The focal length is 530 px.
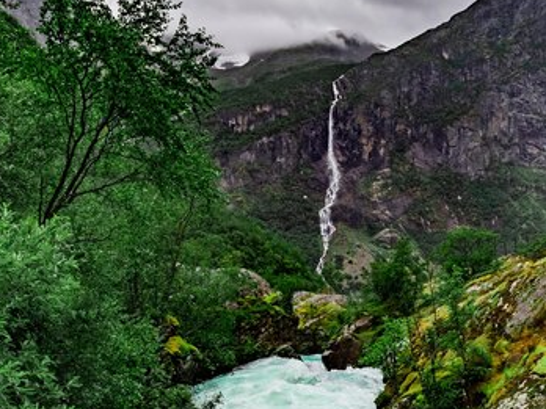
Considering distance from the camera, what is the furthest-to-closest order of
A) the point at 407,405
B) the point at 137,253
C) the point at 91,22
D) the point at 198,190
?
the point at 137,253
the point at 407,405
the point at 198,190
the point at 91,22

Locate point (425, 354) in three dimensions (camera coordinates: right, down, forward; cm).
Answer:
(921, 907, 3092)

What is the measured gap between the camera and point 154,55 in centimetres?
2013

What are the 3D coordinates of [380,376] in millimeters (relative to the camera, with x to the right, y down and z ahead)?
(9340, 14968, 44943)

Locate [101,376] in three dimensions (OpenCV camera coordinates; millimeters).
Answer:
(-3983, 4070, 12972)

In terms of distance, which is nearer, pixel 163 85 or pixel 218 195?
pixel 163 85

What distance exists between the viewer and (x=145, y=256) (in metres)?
35.5

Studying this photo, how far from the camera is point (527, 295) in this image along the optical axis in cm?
2780

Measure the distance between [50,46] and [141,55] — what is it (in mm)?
3042

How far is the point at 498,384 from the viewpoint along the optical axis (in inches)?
893

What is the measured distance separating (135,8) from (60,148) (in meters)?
6.14

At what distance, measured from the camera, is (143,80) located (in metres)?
19.5

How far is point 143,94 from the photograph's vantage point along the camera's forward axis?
65.1ft

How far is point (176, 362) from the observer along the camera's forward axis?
39656 millimetres

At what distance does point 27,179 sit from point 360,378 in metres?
34.3

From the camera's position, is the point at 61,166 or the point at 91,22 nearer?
the point at 91,22

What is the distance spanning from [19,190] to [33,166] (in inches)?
62.6

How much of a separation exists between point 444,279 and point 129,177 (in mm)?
16387

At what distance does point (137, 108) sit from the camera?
65.8 feet

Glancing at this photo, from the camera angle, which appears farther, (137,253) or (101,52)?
(137,253)

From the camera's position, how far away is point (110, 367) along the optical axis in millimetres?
14440

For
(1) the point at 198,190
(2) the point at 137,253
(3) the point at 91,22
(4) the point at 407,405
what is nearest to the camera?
(3) the point at 91,22

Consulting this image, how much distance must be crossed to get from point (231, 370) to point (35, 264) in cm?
4327
